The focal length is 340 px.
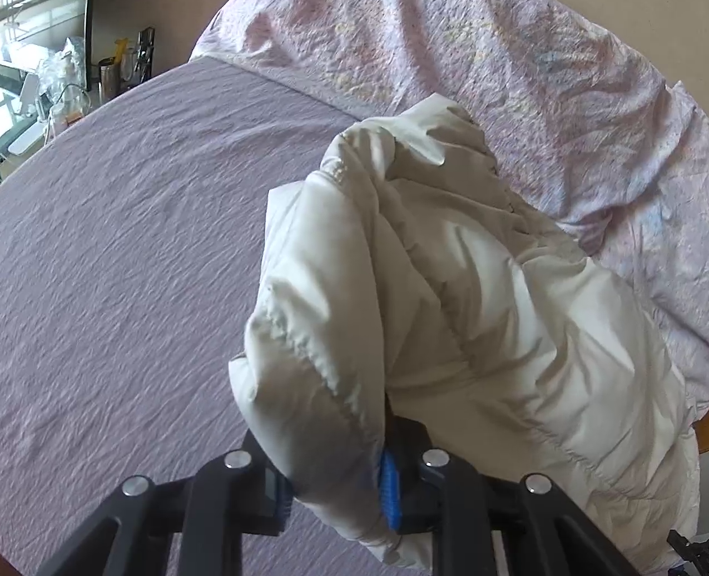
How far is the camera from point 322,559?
0.450 feet

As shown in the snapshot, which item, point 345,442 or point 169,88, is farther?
point 169,88

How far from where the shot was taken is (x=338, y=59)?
0.322 m

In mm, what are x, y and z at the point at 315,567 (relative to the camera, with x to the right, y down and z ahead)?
(-18, 146, 133)

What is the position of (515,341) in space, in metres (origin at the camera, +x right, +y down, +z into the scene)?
(0.086, 0.027, 0.166)

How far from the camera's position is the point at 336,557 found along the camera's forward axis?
0.461ft

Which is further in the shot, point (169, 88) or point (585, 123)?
point (585, 123)

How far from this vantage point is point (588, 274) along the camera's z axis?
0.199 meters

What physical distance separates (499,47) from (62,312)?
0.437 m

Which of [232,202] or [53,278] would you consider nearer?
[53,278]

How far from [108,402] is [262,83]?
0.337 m

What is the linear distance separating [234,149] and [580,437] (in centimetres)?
31.9

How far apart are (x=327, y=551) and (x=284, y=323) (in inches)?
5.63

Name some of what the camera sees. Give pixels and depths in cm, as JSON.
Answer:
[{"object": "quilt", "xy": [534, 77], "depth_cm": 28.1}, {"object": "bedsheet", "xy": [105, 260], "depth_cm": 16.7}, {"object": "jacket", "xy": [478, 327], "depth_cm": 16.0}]

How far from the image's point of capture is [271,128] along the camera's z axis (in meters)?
0.275

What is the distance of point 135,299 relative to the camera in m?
0.165

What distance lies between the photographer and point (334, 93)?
0.336m

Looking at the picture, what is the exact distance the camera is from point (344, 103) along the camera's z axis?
33.3 cm
